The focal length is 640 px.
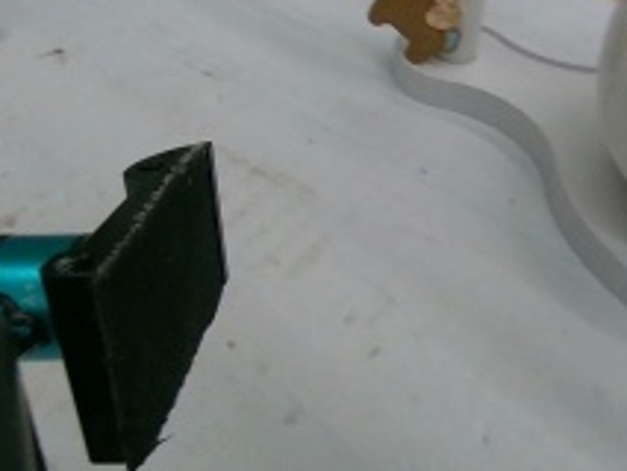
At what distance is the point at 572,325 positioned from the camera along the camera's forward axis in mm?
201

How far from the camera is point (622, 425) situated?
0.582 ft

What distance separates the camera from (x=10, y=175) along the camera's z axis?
259 mm

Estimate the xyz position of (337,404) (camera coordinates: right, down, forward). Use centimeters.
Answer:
(0.7, 4.9, 18.7)

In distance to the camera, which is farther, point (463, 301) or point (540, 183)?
point (540, 183)

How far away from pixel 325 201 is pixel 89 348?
17.0 cm

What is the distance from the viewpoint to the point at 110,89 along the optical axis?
29.6cm

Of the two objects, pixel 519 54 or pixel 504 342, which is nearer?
pixel 504 342

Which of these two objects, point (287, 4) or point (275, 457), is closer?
point (275, 457)

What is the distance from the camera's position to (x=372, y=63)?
12.14 inches

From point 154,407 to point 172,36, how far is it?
0.27m

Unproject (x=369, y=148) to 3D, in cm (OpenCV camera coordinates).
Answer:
(2.4, -3.6, 26.5)

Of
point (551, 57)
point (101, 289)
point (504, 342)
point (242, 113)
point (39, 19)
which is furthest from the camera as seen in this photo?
point (39, 19)

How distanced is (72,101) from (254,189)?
10.0cm

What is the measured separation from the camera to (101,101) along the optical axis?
29.1 centimetres

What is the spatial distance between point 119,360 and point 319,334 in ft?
0.41

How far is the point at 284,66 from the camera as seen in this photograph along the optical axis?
12.13 inches

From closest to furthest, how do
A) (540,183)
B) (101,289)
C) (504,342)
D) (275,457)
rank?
(101,289)
(275,457)
(504,342)
(540,183)

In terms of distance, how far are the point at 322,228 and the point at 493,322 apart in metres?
0.07

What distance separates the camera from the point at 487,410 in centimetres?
18.3

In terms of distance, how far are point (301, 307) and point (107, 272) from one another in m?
0.14

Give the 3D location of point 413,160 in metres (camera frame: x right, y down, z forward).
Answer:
(0.042, -0.031, 0.259)

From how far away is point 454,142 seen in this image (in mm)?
267
